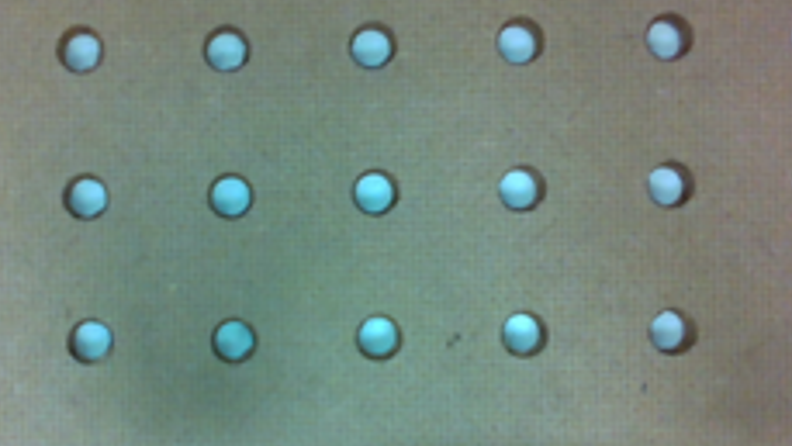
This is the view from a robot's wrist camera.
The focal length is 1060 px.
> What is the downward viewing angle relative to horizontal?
84 deg
